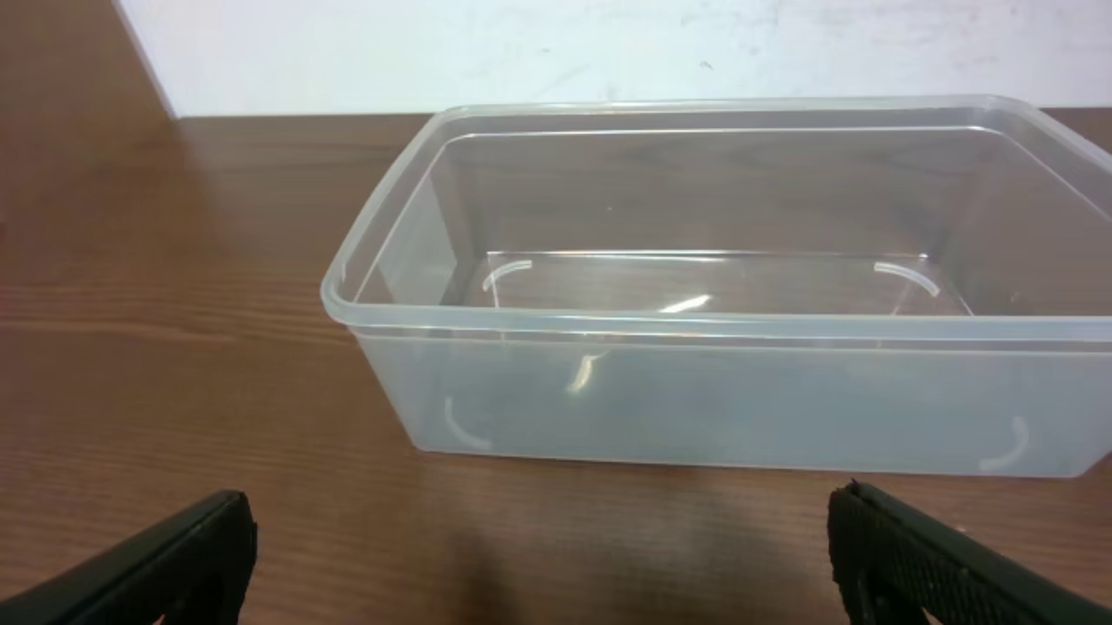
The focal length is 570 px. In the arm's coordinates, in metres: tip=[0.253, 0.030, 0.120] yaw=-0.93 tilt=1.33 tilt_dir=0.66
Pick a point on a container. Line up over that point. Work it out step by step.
Container: at (761, 283)
Going straight down, the gripper lands: below the image
Gap right in the image ≈ 0.119 m
Gap up in the image ≈ 0.231 m
Image right, in the arm's axes = (cos(yaw), sin(yaw)) = (cos(-0.93), sin(-0.93)) = (0.598, -0.802)
Image up, in the arm's axes = (-sin(yaw), cos(yaw)) = (0.802, 0.598)
Move = gap right × image right + gap up × image up = 0.119 × (0.598, -0.802) + 0.231 × (0.802, 0.598) = (0.256, 0.043) m
New position = tip + move = (0.253, 0.030) + (0.256, 0.043) = (0.509, 0.073) m
Length of the move = √(0.256² + 0.043²) = 0.260 m
Lined up before the move (within 0.02 m)? 0.260 ≥ 0.02, so no
